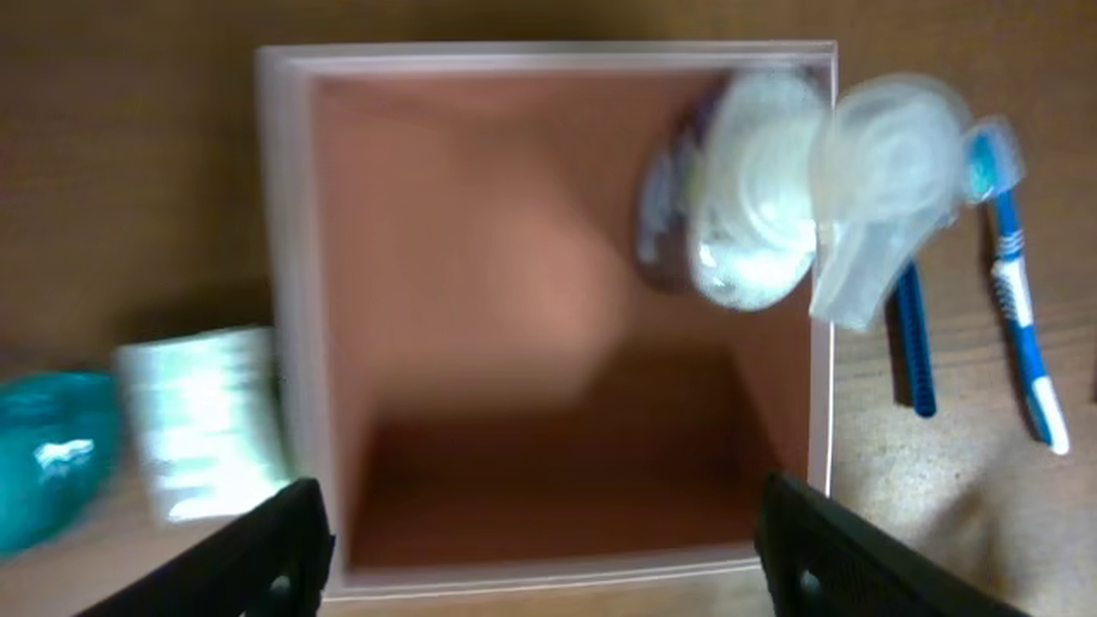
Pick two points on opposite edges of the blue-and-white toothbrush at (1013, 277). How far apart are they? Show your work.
Actual size ≈ 18.8 cm
Opposite edges: (987, 123), (1042, 439)
Size in the image = √((1042 - 987)² + (439 - 123)²) = 321 px
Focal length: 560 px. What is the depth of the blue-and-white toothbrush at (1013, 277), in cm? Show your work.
Depth = focal length · actual size / size in the image = 560 · 18.8 / 321 = 32.8 cm
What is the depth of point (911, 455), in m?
0.325
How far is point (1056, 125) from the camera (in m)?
0.314
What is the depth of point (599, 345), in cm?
30.7
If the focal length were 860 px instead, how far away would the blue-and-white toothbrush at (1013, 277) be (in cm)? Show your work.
Depth = focal length · actual size / size in the image = 860 · 18.8 / 321 = 50.4 cm
